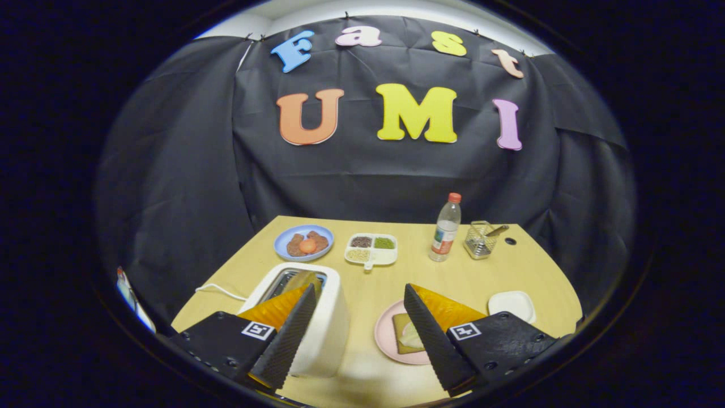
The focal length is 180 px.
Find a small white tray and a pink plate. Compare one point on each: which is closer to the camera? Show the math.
Small white tray: at (381, 256), depth ≈ 51.1 cm
Pink plate: at (386, 340), depth ≈ 25.1 cm
Depths: 25.1 < 51.1
Closer to the camera: pink plate
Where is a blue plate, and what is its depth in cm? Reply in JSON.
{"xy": [301, 230], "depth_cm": 63.6}
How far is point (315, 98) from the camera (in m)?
0.650
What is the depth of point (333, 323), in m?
0.188
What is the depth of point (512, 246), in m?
0.523
